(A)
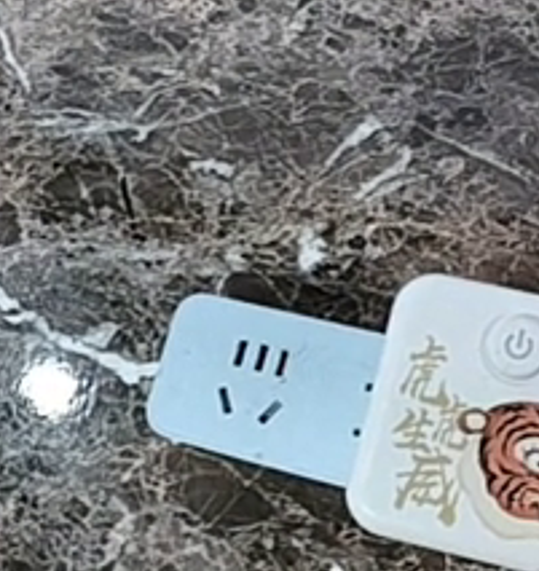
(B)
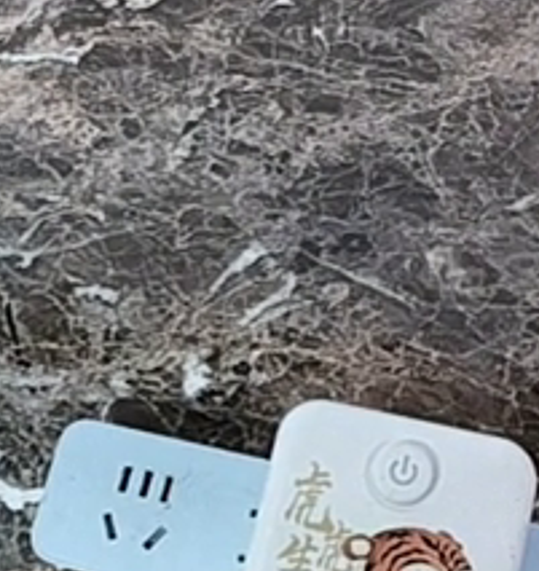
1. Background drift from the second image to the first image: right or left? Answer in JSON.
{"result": "right"}
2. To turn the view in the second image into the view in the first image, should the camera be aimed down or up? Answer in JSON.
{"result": "down"}
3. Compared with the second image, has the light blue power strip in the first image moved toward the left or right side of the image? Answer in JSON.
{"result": "right"}
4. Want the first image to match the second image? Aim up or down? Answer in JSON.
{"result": "up"}
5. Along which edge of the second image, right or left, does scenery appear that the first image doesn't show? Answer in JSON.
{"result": "right"}
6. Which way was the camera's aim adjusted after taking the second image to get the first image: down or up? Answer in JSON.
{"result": "down"}
